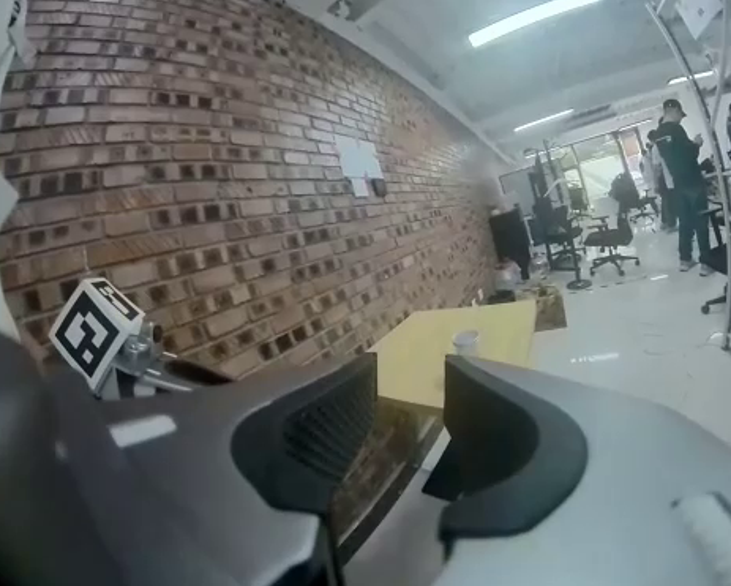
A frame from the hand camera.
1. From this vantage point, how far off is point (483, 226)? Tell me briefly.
I'd estimate 242 cm.
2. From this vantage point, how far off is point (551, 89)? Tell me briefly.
I'd estimate 202 cm.
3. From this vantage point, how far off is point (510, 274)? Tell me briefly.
I'd estimate 224 cm.
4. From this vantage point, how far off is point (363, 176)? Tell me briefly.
I'd estimate 106 cm.
